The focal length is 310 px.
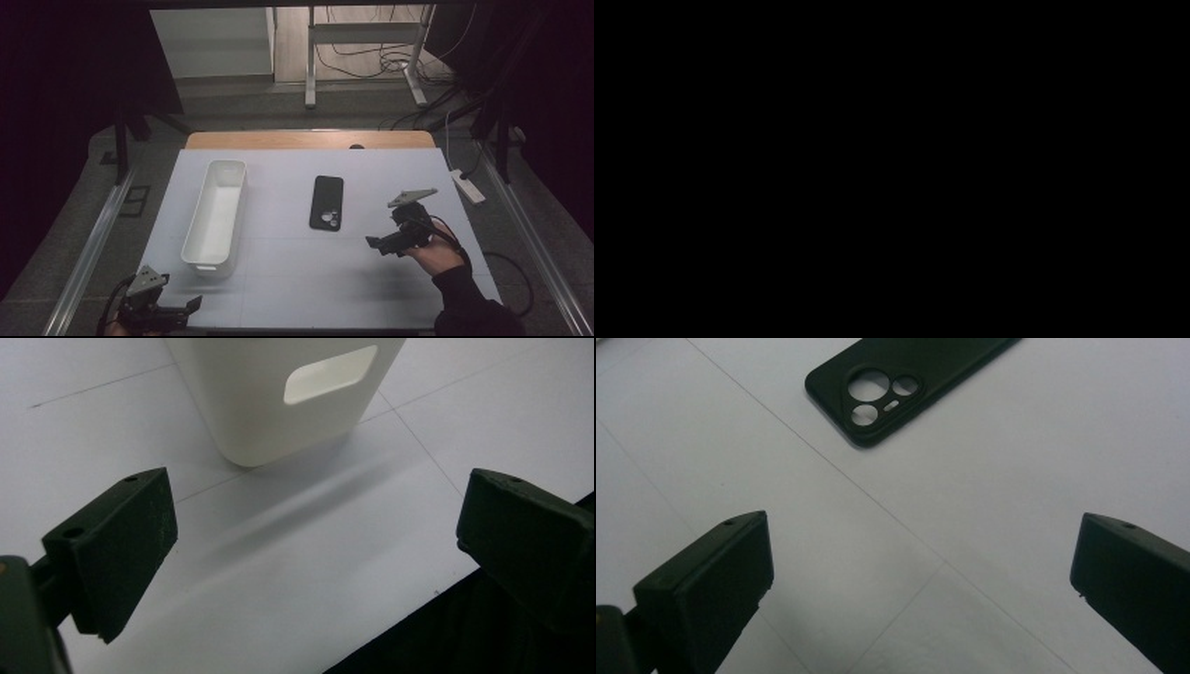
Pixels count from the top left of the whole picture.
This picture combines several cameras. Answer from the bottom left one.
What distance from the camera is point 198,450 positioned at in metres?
0.174

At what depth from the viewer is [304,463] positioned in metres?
0.178

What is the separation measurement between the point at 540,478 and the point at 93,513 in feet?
0.778

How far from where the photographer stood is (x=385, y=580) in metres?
0.157

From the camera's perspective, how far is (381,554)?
0.162m

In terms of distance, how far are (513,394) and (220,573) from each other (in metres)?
0.235

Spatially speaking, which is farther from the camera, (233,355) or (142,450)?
(142,450)

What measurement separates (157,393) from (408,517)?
0.168 meters

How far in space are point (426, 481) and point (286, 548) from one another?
0.310 feet

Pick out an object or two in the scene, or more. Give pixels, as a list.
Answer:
- slot handle (294, 394)

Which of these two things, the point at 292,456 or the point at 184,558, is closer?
the point at 184,558

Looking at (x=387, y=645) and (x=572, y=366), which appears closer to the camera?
(x=387, y=645)

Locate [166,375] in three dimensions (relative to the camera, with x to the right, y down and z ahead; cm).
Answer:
(-8.4, -8.4, 19.3)

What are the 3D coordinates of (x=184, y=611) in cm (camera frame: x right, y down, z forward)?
(-5.3, 4.9, 14.1)

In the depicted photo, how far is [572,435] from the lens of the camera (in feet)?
0.686

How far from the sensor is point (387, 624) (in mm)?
149

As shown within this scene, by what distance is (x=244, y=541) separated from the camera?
157 mm

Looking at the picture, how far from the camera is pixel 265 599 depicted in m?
0.147
